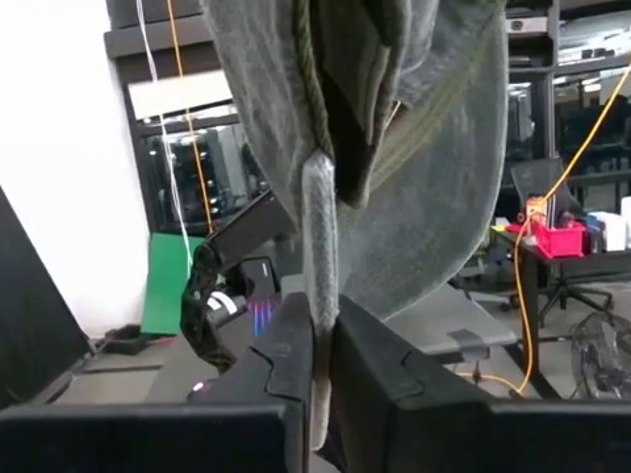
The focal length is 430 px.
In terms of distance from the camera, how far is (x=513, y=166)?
130.50 inches

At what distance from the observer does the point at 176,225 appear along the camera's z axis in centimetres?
380.4

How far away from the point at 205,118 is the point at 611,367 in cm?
322.3

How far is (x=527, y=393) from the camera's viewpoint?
231.3 centimetres

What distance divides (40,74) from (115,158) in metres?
0.81

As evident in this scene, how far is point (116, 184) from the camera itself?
3468mm

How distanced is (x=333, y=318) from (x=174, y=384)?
1.00 meters

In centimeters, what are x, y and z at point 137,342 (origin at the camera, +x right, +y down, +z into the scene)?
(-149.7, 88.8, 345.2)

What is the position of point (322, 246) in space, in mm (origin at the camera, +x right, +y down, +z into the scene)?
(1, 2, 87)

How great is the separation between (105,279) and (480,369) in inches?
114.91

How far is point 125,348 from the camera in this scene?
3.43 meters

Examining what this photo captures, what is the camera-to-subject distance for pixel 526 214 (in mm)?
2366

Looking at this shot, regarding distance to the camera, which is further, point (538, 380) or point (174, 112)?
point (174, 112)

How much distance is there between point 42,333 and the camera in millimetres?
2932

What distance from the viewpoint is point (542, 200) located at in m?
2.30

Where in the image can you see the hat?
[406,120]

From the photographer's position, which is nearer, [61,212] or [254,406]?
[254,406]

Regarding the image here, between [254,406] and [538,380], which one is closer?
[254,406]
